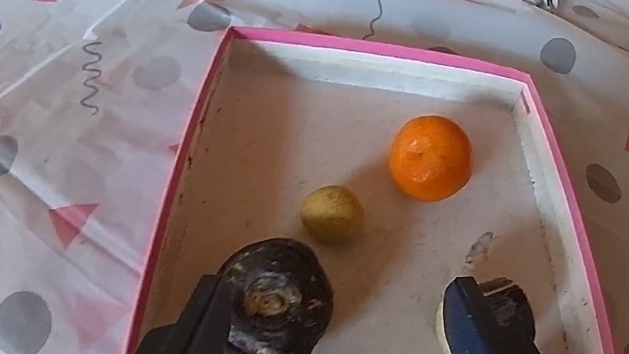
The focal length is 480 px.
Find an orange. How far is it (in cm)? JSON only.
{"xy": [431, 150], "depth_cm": 21.2}
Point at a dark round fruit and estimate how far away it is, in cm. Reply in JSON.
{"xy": [277, 282], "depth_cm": 16.6}
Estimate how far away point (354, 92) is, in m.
0.276
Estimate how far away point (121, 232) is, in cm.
19.9
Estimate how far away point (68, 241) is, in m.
0.189
